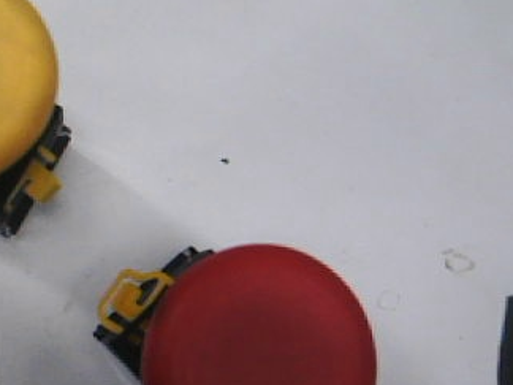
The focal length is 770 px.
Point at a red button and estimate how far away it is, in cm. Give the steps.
Position in the image: (260, 365)
Edges: (143, 369), (376, 369)
Size in the image = 376 - 143 = 233 px
True size ~ 3.8 cm
Depth = focal length * true size / size in the image = 770 * 3.8 / 233 = 12.6 cm
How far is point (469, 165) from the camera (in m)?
0.224
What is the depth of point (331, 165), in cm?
21.5
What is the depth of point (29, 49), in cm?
12.6
